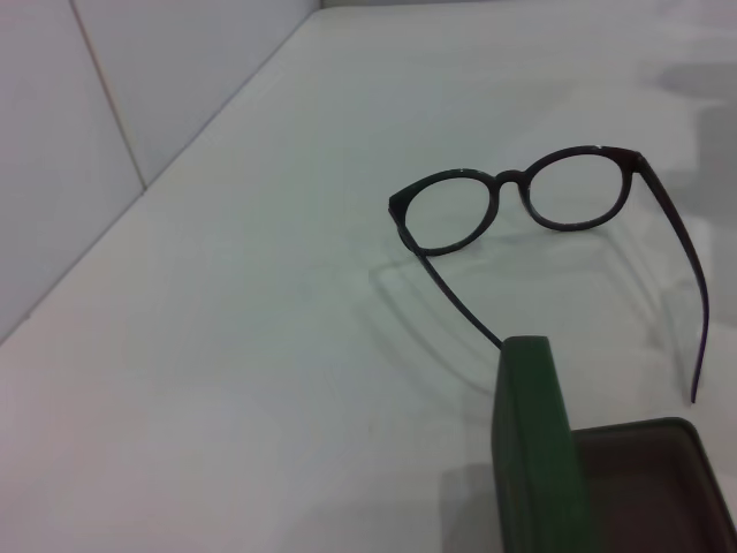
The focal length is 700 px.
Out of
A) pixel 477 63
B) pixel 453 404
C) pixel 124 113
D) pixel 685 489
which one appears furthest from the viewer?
pixel 477 63

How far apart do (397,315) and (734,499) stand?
0.592ft

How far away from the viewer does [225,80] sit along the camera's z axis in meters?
0.615

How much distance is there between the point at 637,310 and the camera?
0.367m

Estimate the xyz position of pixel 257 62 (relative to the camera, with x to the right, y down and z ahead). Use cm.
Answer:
(-9.9, -20.7, 67.0)

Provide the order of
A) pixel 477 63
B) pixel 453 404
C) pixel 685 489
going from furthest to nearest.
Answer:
1. pixel 477 63
2. pixel 453 404
3. pixel 685 489

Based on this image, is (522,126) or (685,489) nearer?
(685,489)

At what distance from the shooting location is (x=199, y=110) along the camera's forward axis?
0.581m

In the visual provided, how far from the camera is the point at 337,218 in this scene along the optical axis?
46.9cm

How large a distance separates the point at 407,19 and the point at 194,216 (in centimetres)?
37.3

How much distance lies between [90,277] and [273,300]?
12.8 cm

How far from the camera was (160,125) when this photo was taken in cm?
52.9

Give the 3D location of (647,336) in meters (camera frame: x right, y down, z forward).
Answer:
(0.143, 0.029, 0.353)

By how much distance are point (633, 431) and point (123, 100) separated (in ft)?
1.257

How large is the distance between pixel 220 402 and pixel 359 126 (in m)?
0.289

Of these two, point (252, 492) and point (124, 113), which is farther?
point (124, 113)

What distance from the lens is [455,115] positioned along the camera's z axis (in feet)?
1.835

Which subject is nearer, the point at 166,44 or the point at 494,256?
the point at 494,256

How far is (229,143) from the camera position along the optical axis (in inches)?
22.39

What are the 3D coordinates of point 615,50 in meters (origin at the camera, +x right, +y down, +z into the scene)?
(0.220, -0.199, 0.612)

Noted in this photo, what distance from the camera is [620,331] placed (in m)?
0.358

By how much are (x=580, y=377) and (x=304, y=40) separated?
0.511 metres

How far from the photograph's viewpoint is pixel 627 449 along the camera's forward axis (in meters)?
0.295
